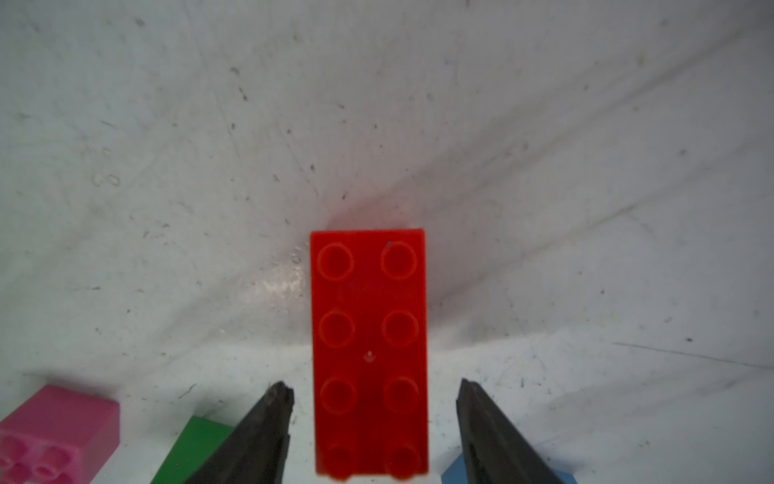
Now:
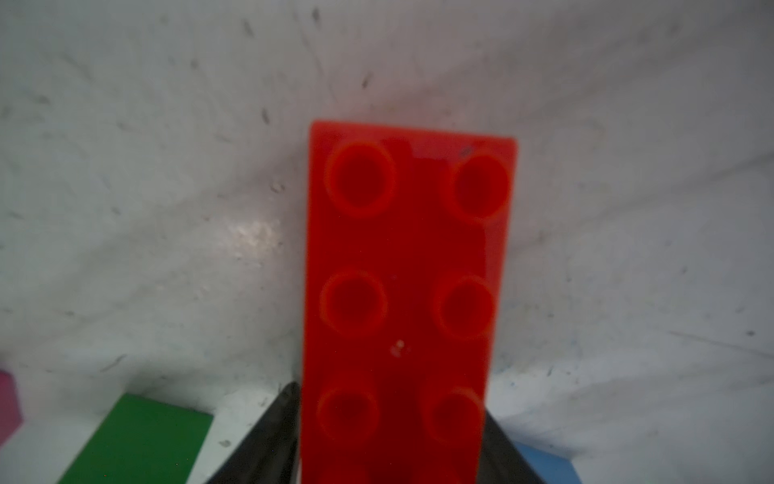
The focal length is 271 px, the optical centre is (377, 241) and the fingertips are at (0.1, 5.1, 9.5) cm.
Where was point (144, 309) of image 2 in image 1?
[210, 348]
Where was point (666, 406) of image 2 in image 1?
[644, 414]
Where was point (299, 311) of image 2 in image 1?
[310, 338]
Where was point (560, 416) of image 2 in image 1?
[546, 427]
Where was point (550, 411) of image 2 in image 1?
[535, 422]
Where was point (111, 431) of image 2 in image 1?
[181, 448]
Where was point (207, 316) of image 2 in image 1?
[252, 350]
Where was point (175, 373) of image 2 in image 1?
[228, 397]
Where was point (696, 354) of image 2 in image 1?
[650, 361]
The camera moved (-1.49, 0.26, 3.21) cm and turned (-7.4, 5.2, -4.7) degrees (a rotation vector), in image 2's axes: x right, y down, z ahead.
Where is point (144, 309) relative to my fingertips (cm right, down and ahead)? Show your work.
Same point in image 1: (210, 348)
Lens distortion: small
Corrected for the turn = (210, 348) rotated by (7.4, -5.2, 4.7) degrees = (174, 300)
Shift in x = 174 - 144 = 30 px
Pixels from centre = 174 - 377 = -203 px
Depth = (focal length * move right - pixels from centre * move ahead) / shift = (271 * (-1.49) - (-203) * 3.21) / 30 = (-403.79 - (-651.63)) / 30 = 247.84 / 30 = 8.3 cm
Right of the camera: about -7.1 cm
Down from the camera: about 1.9 cm
From the fingertips = (right, down, depth) - fingertips = (-7.1, 1.9, 8.3) - (0.1, 5.1, 9.5) = (-7.2, -3.2, -1.2) cm
Between the fingers? no
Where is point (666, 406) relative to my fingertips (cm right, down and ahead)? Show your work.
Same point in image 1: (644, 414)
Lens distortion: small
Corrected for the turn = (644, 414) rotated by (7.4, -5.2, 4.7) degrees = (572, 375)
Shift in x = 572 - 666 = -94 px
Pixels from centre = 572 - 377 = 195 px
Depth = (focal length * move right - pixels from centre * move ahead) / shift = (271 * (-1.49) - 195 * 3.21) / (-94) = (-403.79 - 625.95) / (-94) = -1029.74 / (-94) = 11.0 cm
Right of the camera: about 11.8 cm
Down from the camera: about 6.3 cm
From the fingertips = (right, down, depth) - fingertips = (11.8, 6.3, 11.0) - (0.1, 5.1, 9.5) = (11.7, 1.2, 1.5) cm
Between the fingers? no
